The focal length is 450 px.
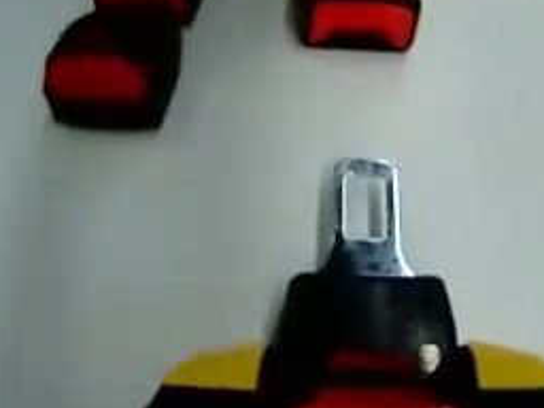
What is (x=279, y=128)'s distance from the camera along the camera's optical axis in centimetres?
17.4

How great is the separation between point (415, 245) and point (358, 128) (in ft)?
0.170

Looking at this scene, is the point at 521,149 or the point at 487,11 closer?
the point at 521,149

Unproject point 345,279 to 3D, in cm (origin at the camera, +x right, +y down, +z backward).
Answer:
(2.0, 2.2, -12.6)

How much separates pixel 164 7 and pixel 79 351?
0.139 metres

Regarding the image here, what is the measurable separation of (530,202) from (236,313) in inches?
4.73

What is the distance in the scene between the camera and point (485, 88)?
181mm

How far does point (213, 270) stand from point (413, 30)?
12.6 cm

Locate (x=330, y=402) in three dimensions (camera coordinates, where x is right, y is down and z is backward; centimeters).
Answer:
(1.4, 5.3, -11.1)

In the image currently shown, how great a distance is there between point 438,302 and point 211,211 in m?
0.084

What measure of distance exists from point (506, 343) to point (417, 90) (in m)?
0.110

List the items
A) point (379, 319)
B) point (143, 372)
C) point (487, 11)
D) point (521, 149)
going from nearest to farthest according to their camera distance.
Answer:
1. point (379, 319)
2. point (143, 372)
3. point (521, 149)
4. point (487, 11)

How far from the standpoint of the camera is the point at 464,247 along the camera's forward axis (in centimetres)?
15.3

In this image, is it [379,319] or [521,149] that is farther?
[521,149]

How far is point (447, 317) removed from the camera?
0.382 ft

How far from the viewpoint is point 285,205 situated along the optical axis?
6.35 inches

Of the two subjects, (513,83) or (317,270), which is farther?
(513,83)

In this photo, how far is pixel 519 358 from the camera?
0.089 metres

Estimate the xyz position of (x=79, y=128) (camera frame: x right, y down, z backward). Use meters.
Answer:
(-0.082, -0.029, -0.175)

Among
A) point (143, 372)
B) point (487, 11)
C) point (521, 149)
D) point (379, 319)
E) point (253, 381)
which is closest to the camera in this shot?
point (253, 381)

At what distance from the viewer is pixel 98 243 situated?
156 mm

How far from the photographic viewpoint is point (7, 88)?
0.186 m

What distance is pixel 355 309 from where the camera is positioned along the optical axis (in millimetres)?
118
